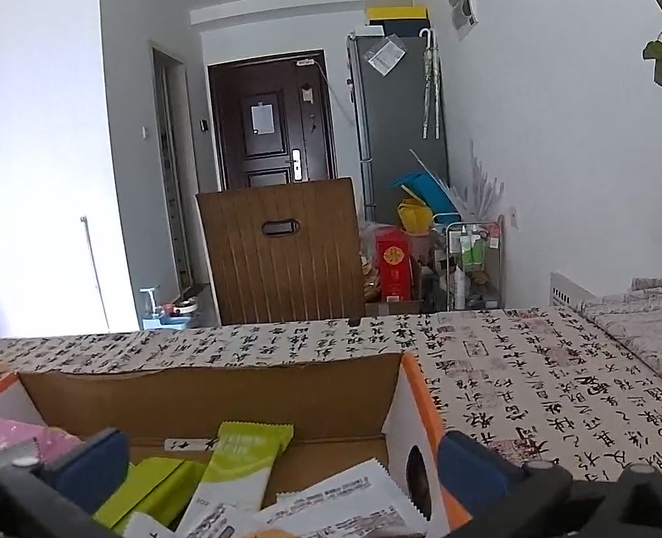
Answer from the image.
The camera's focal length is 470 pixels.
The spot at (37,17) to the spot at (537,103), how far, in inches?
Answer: 112.4 in.
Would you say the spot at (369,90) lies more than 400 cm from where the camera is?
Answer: No.
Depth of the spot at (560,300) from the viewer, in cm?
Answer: 134.3 cm.
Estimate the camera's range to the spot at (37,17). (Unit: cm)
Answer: 229.2 cm.
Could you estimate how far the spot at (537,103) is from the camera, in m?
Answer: 1.413 m.
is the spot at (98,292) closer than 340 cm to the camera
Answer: Yes.
